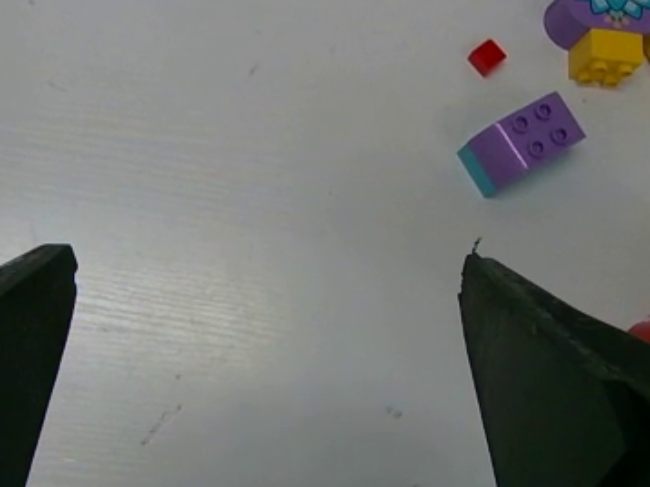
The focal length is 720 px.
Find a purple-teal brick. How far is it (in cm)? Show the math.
Pixel: (536, 135)
Edges: (470, 172), (571, 114)
Size in pixels = √((571 − 470)² + (172 − 114)²) = 116 px
Physical size ≈ 6.3 cm
Depth = focal length × physical size / size in pixels = 720 × 6.3 / 116 = 39.1 cm
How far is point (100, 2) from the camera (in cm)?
43.2
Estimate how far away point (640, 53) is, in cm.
41.6
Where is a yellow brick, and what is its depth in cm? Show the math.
Pixel: (605, 55)
Edges: (569, 58), (643, 58)
Size in pixels = 643 − 569 = 74 px
Physical size ≈ 4.1 cm
Depth = focal length × physical size / size in pixels = 720 × 4.1 / 74 = 39.9 cm
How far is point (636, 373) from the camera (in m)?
0.083
